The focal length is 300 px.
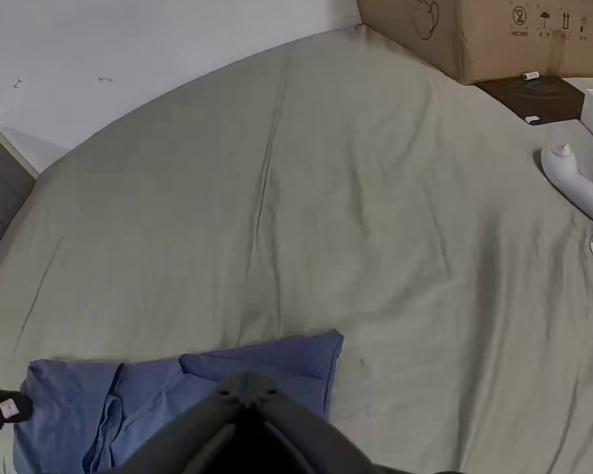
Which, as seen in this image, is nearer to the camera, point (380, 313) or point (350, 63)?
point (380, 313)

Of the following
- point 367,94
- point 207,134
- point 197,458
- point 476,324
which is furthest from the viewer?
point 207,134

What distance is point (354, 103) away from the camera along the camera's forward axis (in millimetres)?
512

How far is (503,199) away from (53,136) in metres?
1.447

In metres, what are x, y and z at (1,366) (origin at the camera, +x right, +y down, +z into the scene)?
(-0.556, 0.250, 0.335)

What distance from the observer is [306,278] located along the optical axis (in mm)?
315

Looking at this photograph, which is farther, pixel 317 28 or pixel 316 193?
pixel 317 28

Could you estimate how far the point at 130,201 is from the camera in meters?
0.516

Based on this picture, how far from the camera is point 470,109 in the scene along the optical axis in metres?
0.431

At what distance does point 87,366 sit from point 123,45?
3.319ft

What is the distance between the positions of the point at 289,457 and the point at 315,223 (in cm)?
30.6

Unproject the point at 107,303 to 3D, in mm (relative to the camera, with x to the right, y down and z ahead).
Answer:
(-272, 96, 366)

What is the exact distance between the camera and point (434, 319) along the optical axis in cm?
25.4

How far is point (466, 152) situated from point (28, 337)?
778 millimetres

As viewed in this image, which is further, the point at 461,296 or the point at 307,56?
the point at 307,56

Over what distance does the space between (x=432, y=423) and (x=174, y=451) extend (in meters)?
0.224

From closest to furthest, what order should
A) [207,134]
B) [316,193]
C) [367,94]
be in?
[316,193], [367,94], [207,134]

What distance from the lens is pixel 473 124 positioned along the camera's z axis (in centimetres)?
40.6

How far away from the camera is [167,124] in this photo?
71.4 centimetres

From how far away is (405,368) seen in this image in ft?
0.766

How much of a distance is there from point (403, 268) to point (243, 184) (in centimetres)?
26.6

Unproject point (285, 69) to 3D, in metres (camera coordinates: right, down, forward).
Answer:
(-0.013, -0.445, 0.715)

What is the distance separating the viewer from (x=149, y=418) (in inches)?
9.10
